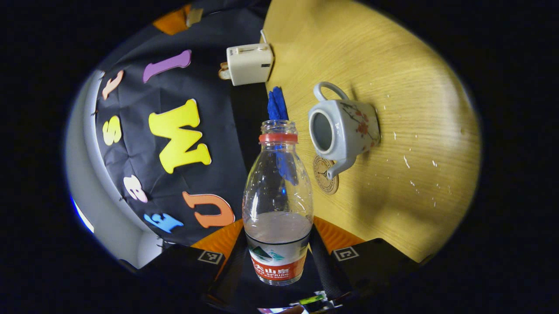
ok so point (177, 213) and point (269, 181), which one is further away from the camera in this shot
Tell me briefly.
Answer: Probably point (177, 213).
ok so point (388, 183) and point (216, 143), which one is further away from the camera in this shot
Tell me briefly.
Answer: Probably point (216, 143).
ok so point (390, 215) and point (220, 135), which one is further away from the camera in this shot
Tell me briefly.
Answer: Probably point (220, 135).
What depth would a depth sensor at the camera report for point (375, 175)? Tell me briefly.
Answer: Depth: 13.5 cm.
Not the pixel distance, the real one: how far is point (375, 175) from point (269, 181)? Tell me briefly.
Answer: Roughly 12.8 cm.
